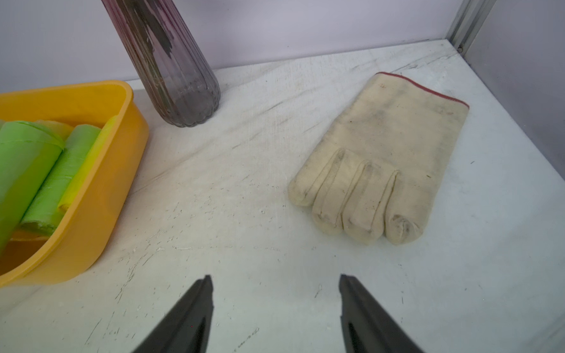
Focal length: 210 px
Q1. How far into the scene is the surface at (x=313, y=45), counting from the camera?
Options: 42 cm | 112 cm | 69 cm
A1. 42 cm

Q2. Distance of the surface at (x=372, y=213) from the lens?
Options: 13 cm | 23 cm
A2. 23 cm

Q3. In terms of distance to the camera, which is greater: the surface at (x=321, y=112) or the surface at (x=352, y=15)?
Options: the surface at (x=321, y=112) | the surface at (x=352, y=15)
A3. the surface at (x=352, y=15)

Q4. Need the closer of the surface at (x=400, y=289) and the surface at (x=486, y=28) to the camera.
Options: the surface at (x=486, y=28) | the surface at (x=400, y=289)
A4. the surface at (x=400, y=289)

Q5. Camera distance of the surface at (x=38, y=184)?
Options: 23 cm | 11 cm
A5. 23 cm

